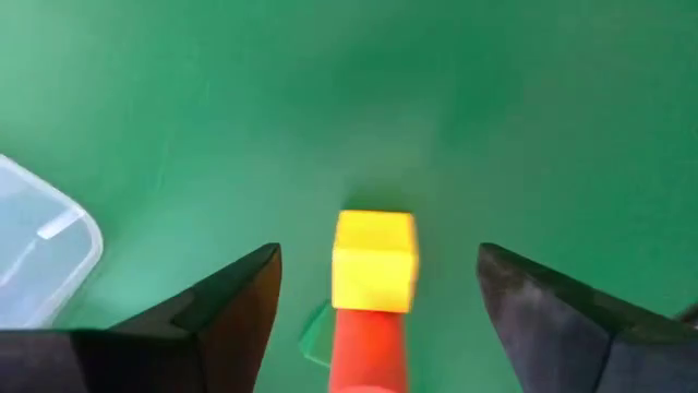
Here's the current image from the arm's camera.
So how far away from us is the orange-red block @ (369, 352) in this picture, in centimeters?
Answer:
roughly 12 cm
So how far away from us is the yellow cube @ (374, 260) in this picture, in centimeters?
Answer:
roughly 12 cm
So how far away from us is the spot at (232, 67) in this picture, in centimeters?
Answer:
roughly 12 cm
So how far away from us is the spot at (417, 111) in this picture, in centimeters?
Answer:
roughly 13 cm
